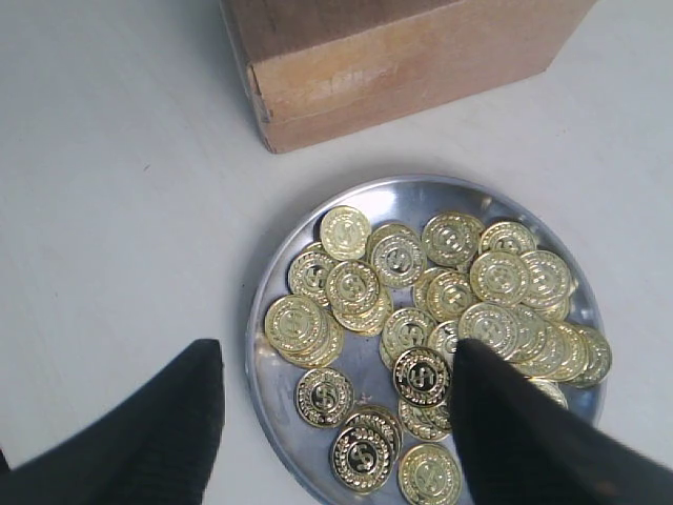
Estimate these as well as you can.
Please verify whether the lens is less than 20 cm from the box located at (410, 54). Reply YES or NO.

NO

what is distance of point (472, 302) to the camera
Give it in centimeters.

31.2 cm

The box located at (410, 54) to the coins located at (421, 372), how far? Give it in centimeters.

17.8 cm

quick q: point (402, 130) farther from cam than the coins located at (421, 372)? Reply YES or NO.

YES

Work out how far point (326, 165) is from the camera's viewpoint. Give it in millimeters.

346 mm

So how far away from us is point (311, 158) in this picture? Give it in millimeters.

348 mm

